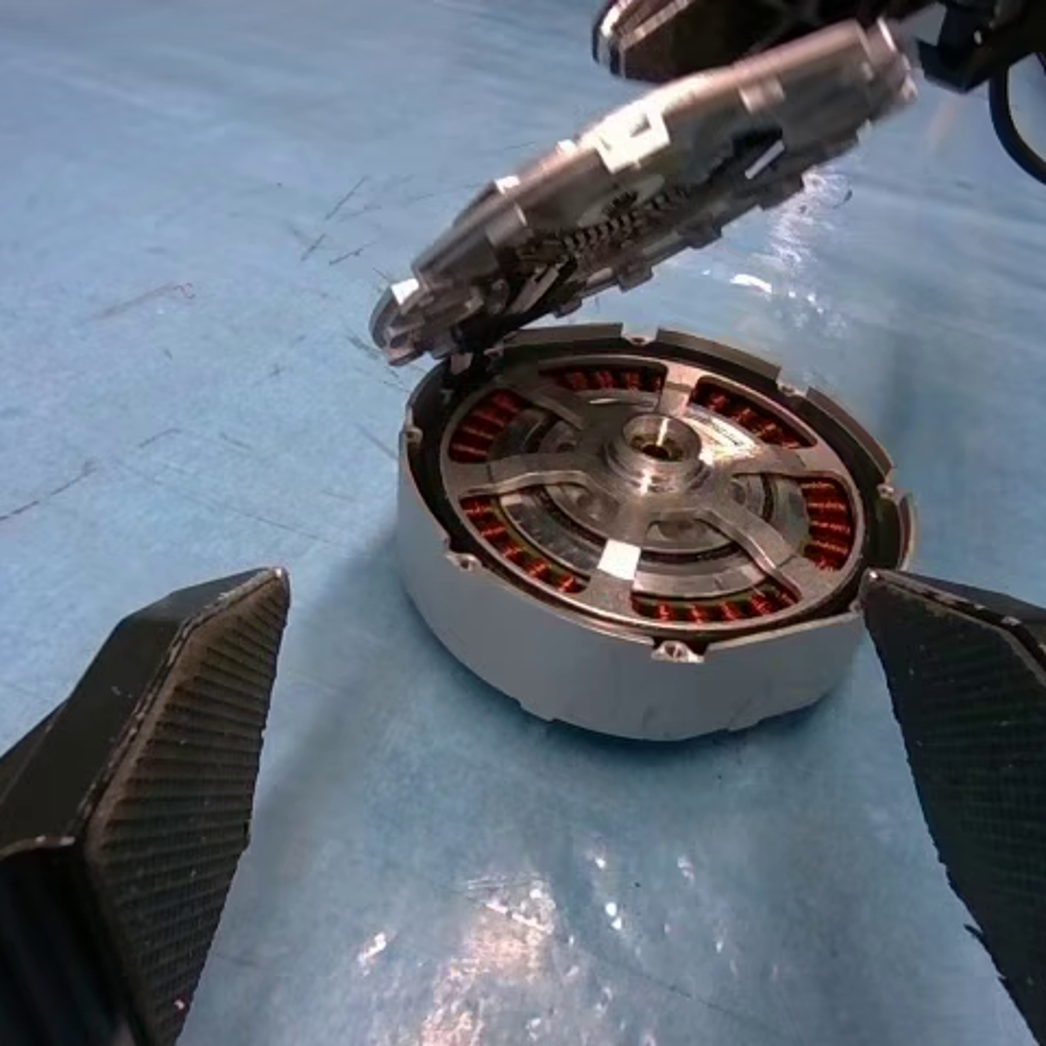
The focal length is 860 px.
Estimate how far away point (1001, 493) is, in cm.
20.9
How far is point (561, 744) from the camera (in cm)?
14.1
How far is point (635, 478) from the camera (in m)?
0.15
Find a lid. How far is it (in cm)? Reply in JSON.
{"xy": [718, 142], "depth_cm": 11.0}
